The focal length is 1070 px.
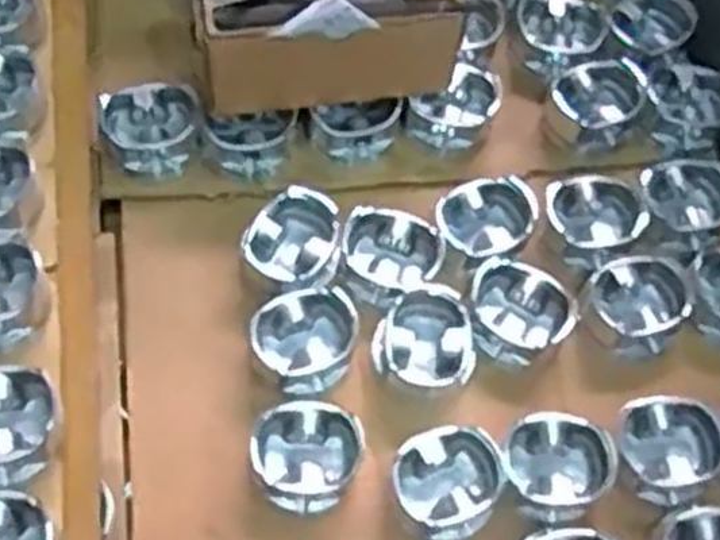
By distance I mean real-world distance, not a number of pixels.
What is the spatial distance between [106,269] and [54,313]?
0.096 meters

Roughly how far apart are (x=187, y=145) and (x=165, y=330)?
5.79 inches

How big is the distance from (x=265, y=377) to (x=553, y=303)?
222mm

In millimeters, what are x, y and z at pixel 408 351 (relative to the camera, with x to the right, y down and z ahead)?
(35, 59, 776)

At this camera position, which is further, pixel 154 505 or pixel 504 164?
pixel 504 164

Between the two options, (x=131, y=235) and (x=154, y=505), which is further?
(x=131, y=235)

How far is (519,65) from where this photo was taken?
3.024ft

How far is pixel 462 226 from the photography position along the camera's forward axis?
0.846m

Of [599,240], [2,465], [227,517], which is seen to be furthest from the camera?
[599,240]

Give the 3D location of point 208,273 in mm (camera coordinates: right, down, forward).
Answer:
(-118, 3, 832)

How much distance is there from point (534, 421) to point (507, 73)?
319mm

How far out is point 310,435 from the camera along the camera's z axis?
752 mm

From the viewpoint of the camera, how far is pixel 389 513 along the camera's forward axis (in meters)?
0.749

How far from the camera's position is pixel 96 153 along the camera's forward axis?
0.850m

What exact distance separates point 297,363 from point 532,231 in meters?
0.213

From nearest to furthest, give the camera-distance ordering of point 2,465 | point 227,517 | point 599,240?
point 2,465, point 227,517, point 599,240

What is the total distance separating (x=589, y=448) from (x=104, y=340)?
1.172 feet

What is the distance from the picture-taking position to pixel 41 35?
2.706 feet

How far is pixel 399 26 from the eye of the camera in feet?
2.532

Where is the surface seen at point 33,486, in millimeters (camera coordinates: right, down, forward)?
(-208, 138, 684)

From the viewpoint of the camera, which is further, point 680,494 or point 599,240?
point 599,240

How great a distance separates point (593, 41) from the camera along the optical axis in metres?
0.907

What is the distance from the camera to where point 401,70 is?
0.822 meters
